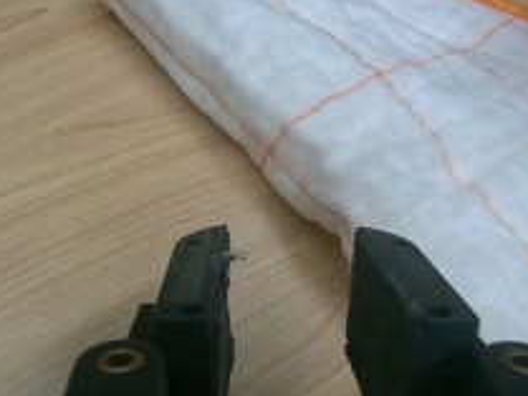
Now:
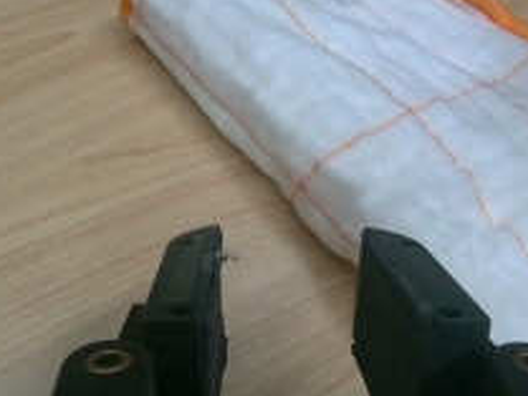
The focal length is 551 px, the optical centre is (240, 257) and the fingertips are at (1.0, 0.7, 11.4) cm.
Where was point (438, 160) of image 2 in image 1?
[405, 121]
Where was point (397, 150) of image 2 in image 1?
[365, 112]
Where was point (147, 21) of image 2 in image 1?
out of view
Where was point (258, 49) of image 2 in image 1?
[227, 16]
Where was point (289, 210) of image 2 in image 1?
[259, 177]
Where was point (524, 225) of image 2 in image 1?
[490, 185]
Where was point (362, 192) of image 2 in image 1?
[328, 154]
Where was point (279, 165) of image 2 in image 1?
[248, 131]
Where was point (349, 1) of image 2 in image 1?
out of view
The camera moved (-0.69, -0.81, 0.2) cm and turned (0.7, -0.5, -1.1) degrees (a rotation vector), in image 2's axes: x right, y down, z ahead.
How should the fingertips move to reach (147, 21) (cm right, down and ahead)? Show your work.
Match in image 1: out of view, so can't triangulate
Estimated depth: about 18.6 cm
Right of the camera = (x - centre x) * depth / focal length = (147 - 240) * 18.6 / 551 = -3.1 cm
Down from the camera = (y - centre y) * depth / focal length = (21 - 257) * 18.6 / 551 = -8.0 cm
Offset = (right, down, depth) - fingertips = (-3.1, -8.0, 18.6) - (1.0, 0.7, 11.4) = (-4.1, -8.7, 7.2) cm
Between the fingers? no
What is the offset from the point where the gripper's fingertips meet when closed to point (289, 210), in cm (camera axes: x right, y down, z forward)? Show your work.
Match in image 1: (259, 177)
Lens distortion: small
Without the rotation = (259, 177) rotated by (-0.7, 0.5, 1.1) degrees = (265, 184)
Disparity in y = 184 - 210 = -26 px
Pixels from centre = 184 - 257 = -73 px
Depth = (focal length * move down - pixels from centre * move ahead) / disparity = (551 * (-0.81) - (-73) * 0.2) / (-26) = (-446.31 - (-14.6)) / (-26) = -431.71 / (-26) = 16.6 cm
Right of the camera = (x - centre x) * depth / focal length = (289 - 240) * 16.6 / 551 = 1.5 cm
Down from the camera = (y - centre y) * depth / focal length = (210 - 257) * 16.6 / 551 = -1.4 cm
Offset = (right, down, depth) - fingertips = (1.5, -1.4, 16.6) - (1.0, 0.7, 11.4) = (0.5, -2.1, 5.2) cm
Between the fingers? no
